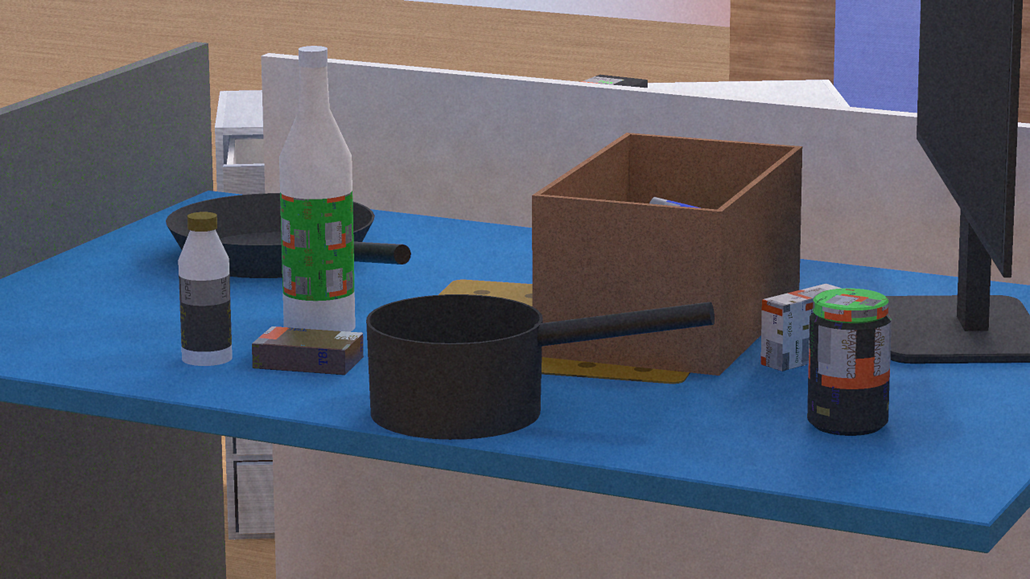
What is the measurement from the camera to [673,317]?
9.389 feet

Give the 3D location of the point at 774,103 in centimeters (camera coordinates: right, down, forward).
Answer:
(31.1, -22.3, 364.1)

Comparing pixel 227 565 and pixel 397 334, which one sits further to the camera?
pixel 227 565

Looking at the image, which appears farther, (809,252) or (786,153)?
(809,252)

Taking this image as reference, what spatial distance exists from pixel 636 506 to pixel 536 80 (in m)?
0.557

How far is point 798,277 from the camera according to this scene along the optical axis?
3.310m

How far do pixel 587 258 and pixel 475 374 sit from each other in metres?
0.266

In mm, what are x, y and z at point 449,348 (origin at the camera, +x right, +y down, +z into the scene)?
(-61, 55, 2841)

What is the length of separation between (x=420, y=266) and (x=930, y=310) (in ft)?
1.952

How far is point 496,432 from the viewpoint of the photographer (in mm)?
2878

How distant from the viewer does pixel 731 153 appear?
329.8 centimetres

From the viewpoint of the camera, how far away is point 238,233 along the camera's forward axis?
141.14 inches

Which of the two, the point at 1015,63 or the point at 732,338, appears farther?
the point at 732,338

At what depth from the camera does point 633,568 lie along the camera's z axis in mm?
3884

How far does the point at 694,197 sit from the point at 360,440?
23.61 inches

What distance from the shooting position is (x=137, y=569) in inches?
148.00

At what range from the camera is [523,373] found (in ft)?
9.459
